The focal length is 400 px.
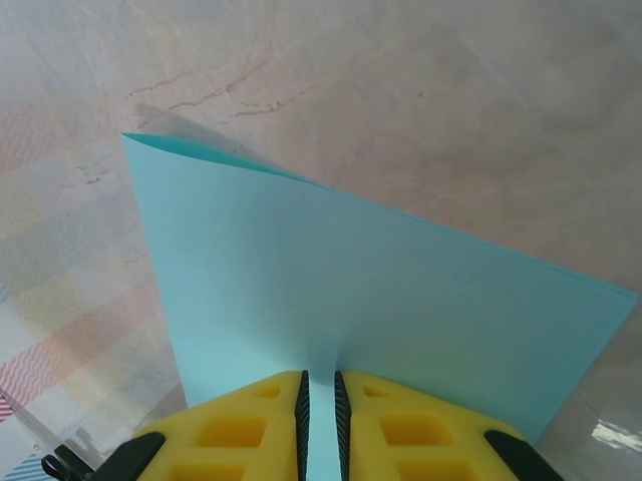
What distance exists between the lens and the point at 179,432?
0.063 m

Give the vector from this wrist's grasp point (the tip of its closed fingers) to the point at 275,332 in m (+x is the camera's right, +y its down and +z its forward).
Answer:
(-0.012, -0.013, 0.005)

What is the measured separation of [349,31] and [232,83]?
2.5 cm

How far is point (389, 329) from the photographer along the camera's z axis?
0.247 ft

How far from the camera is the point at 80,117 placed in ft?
0.334

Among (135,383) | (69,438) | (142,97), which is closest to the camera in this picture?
(142,97)

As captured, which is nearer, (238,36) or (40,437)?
(238,36)

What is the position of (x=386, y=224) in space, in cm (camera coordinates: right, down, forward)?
(1.1, -0.3, 6.4)

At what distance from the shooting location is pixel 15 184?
0.151 m

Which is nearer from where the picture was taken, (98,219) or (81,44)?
(81,44)

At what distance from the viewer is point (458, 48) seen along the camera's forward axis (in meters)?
0.047

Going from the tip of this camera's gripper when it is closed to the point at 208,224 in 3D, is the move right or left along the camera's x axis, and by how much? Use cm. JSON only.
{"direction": "left", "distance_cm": 2.6}

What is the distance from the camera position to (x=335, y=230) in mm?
71

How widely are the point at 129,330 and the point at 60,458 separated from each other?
435mm

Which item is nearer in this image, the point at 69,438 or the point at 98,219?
the point at 98,219

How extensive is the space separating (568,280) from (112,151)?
10.3 centimetres

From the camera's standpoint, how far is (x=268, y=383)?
0.081 m

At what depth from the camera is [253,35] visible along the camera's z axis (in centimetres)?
6.2

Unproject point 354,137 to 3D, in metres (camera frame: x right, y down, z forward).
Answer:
(0.006, -0.016, 0.061)

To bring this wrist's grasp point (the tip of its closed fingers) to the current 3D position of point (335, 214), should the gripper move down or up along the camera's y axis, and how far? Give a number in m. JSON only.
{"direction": "up", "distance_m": 0.040}

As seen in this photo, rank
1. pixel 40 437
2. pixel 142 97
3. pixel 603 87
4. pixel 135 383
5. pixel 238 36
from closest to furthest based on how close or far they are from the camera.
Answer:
pixel 603 87 → pixel 238 36 → pixel 142 97 → pixel 135 383 → pixel 40 437

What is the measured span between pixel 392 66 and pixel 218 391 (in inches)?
4.75

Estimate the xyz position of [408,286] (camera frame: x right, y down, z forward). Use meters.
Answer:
(0.016, 0.008, 0.068)

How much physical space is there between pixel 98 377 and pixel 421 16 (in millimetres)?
242

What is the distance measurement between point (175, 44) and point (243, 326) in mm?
68

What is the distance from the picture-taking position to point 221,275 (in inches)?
3.89

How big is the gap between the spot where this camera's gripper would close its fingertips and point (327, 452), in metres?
0.033
